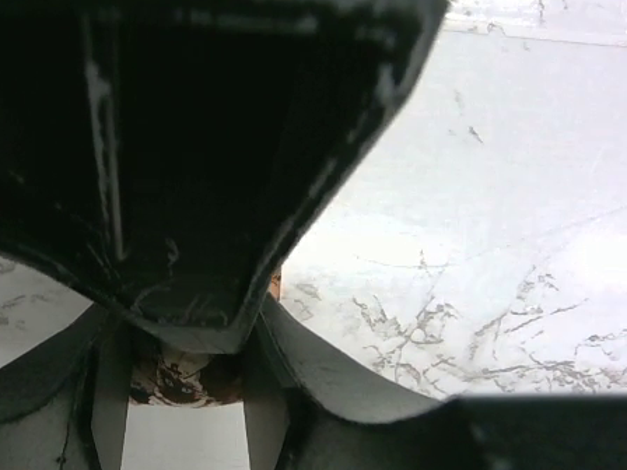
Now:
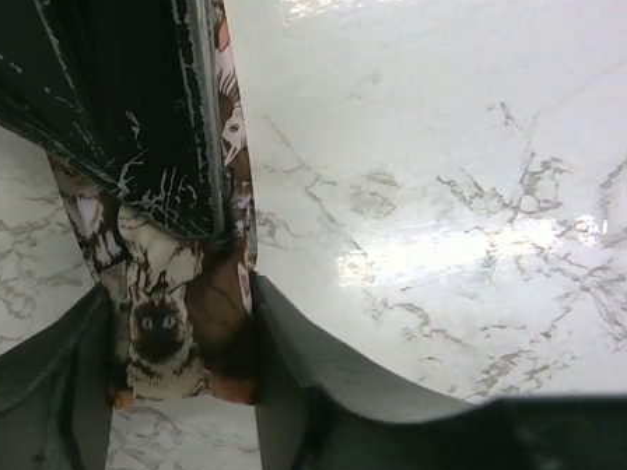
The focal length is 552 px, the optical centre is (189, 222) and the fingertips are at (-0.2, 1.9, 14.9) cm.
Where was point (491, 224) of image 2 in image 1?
[385, 346]
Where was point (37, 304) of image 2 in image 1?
out of view
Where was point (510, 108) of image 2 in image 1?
[425, 255]
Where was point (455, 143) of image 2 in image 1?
[375, 273]
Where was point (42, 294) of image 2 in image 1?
out of view
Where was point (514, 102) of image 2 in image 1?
[430, 252]
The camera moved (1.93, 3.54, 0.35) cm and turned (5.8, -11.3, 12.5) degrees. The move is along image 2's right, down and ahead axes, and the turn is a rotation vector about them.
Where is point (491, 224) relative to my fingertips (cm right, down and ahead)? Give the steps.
Same point in image 1: (385, 346)
Lens distortion: small
Corrected for the turn = (385, 346) rotated by (-5.8, 11.3, -12.5) degrees = (558, 357)
Shift in y = 357 - 224 = 133 px
Pixels from centre = 357 - 222 = 135 px
Depth = (focal length * move down - pixels from centre * move ahead) / shift = (552 * 3.54 - 135 * 0.35) / 133 = (1954.08 - 47.25) / 133 = 1906.83 / 133 = 14.3 cm
Right of the camera = (x - centre x) * depth / focal length = (491 - 189) * 14.3 / 552 = 7.8 cm
Down from the camera = (y - centre y) * depth / focal length = (224 - 222) * 14.3 / 552 = 0.1 cm
Offset = (right, down, depth) - fingertips = (7.8, 0.1, 14.3) - (-0.2, 1.9, 14.9) = (8.0, -1.8, -0.6) cm
Is that point where the fingertips would close? no
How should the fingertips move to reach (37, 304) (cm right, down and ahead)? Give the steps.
Same point in image 1: out of view, so can't triangulate
Depth ≈ 16.2 cm
Right of the camera = (x - centre x) * depth / focal length = (37 - 189) * 16.2 / 552 = -4.5 cm
Down from the camera = (y - centre y) * depth / focal length = (304 - 222) * 16.2 / 552 = 2.4 cm
Offset = (right, down, depth) - fingertips = (-4.5, 2.4, 16.2) - (-0.2, 1.9, 14.9) = (-4.3, 0.5, 1.3) cm
Is that point where the fingertips would close? maybe
